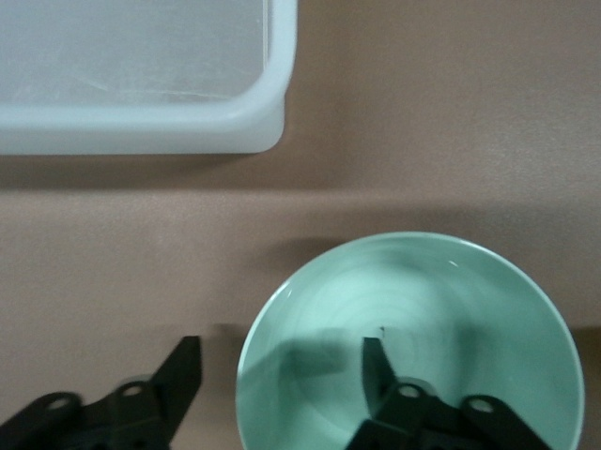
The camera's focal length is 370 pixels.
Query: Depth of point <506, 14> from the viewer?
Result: 0.159 m.
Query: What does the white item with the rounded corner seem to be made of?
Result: Plastic
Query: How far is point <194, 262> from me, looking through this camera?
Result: 0.168 m.
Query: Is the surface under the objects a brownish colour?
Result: Yes
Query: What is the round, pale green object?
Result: A bowl
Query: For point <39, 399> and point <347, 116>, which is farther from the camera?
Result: Point <347, 116>.
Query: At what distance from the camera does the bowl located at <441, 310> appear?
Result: 0.167 m.
